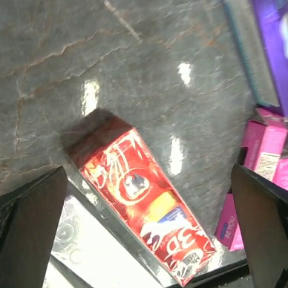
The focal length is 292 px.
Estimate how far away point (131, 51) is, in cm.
25.7
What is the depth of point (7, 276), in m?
0.089
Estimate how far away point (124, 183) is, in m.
0.244
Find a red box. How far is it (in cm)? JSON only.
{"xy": [146, 204], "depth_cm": 26.3}
